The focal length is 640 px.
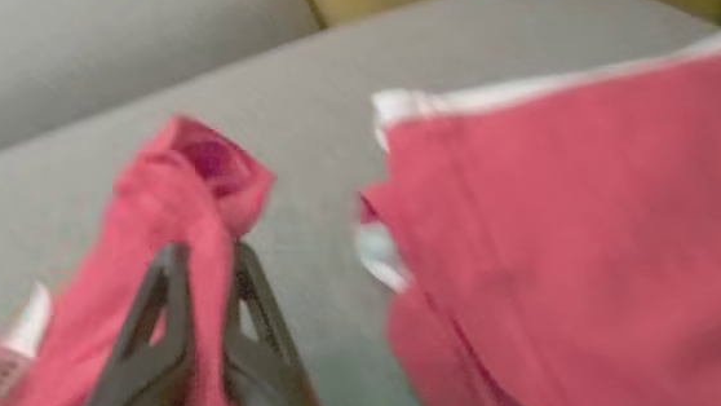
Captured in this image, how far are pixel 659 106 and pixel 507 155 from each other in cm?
4.2

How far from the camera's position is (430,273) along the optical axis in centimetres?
17.0

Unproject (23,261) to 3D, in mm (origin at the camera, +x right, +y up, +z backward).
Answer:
(-135, -24, -235)

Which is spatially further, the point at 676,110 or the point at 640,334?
the point at 676,110

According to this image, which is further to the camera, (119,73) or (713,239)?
(119,73)

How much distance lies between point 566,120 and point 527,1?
0.187 m

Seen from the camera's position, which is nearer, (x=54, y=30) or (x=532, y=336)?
(x=532, y=336)

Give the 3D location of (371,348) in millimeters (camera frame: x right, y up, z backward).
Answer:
(3, -43, -195)

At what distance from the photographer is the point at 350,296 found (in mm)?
209

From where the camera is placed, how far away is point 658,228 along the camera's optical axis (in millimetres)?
171

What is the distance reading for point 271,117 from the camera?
292 mm

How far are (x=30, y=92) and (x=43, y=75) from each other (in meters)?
0.016

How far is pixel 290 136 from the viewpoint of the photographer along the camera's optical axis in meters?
0.276

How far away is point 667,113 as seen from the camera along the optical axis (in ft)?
0.641

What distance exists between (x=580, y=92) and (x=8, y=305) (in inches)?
8.08

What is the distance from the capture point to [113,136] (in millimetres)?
305

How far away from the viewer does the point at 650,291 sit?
0.159m
